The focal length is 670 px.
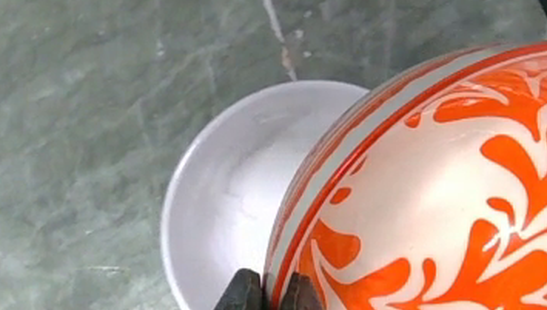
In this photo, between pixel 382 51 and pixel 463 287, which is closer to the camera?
pixel 463 287

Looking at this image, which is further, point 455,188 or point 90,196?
point 90,196

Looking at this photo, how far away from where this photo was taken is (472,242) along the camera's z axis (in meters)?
0.19

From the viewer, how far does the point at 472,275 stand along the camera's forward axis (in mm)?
188

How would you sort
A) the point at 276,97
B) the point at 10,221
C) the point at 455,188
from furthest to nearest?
the point at 10,221, the point at 276,97, the point at 455,188

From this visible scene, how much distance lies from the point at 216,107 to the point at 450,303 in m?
0.14

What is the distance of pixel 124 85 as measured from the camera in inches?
10.99

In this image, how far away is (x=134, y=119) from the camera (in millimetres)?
281

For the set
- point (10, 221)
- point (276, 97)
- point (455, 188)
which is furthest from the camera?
point (10, 221)

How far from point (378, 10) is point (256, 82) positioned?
6.2cm

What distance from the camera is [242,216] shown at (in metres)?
0.27

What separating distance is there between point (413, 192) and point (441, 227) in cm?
1.4

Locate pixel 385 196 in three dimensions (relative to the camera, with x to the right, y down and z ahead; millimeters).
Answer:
(31, 11, 179)

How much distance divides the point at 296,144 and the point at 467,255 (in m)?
0.10

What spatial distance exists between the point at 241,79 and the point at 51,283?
4.61 inches

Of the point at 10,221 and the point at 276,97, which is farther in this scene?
the point at 10,221

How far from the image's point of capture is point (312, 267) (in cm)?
17.1

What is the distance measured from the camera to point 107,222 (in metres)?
0.28

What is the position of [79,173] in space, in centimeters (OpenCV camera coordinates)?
(-8.0, 0.8, 27.9)

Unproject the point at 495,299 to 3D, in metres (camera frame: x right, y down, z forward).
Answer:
(0.064, 0.042, 0.187)

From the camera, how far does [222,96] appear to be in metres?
0.29

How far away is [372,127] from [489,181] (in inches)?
2.58

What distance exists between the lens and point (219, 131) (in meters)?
0.24
